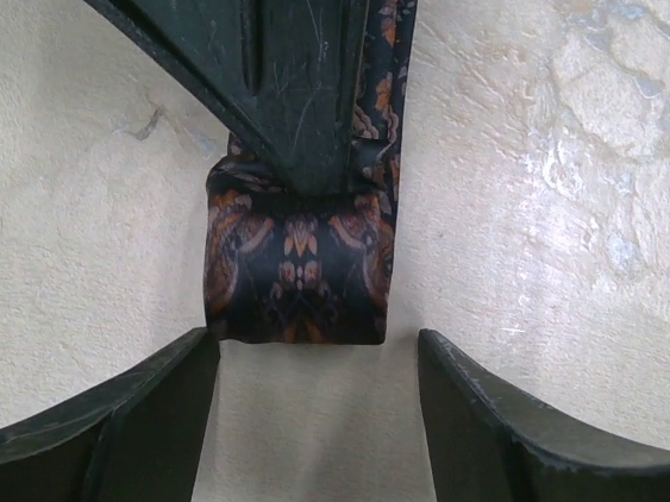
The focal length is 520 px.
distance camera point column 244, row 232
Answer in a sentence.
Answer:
The estimated depth of point column 244, row 232 from the camera is 0.127 m.
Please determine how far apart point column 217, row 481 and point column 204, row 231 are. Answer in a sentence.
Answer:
Point column 217, row 481 and point column 204, row 231 sit about 0.075 m from each other.
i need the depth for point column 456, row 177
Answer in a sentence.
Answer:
The distance between the lens and point column 456, row 177 is 0.160 m.
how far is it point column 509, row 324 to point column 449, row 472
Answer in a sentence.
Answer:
The distance separating point column 509, row 324 and point column 449, row 472 is roughly 0.062 m.
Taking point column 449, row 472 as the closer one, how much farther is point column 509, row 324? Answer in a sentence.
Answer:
The camera's distance to point column 509, row 324 is greater than its distance to point column 449, row 472 by 0.049 m.
